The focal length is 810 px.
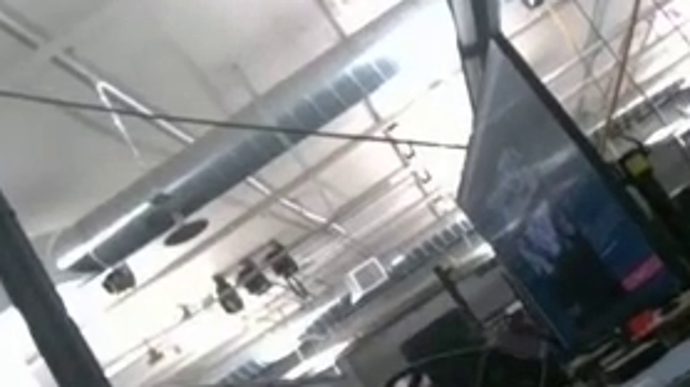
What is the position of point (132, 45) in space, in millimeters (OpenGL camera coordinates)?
(-838, 581, -3456)

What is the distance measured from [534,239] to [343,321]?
3597 mm

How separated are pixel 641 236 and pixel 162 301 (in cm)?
420.5

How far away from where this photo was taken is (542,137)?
1.201 metres

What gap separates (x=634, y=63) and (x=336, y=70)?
1985 mm

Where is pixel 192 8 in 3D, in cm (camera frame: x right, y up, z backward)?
(-60.2, 73.6, -347.1)

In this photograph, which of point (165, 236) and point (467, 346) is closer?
point (467, 346)

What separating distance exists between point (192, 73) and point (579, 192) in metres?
2.869

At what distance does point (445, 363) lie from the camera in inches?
22.19

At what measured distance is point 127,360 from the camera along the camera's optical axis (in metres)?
4.849

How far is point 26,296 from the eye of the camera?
0.812m

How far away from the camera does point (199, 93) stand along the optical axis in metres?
3.950

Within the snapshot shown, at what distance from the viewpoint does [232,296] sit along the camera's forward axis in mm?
4854

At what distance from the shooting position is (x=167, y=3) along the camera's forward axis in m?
3.367

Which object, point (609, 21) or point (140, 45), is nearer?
point (140, 45)

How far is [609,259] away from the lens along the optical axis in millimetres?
1177

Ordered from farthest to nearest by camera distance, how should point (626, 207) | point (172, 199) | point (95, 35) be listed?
point (172, 199) > point (95, 35) > point (626, 207)

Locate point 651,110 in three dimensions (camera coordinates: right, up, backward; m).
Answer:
(1.842, 0.501, -4.754)

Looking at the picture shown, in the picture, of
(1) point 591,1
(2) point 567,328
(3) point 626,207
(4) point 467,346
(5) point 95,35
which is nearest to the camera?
(4) point 467,346

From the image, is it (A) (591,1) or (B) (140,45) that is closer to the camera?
(B) (140,45)

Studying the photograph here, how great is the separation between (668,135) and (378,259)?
1.912 meters

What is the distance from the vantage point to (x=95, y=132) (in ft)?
12.407

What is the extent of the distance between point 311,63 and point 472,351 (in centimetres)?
348.6
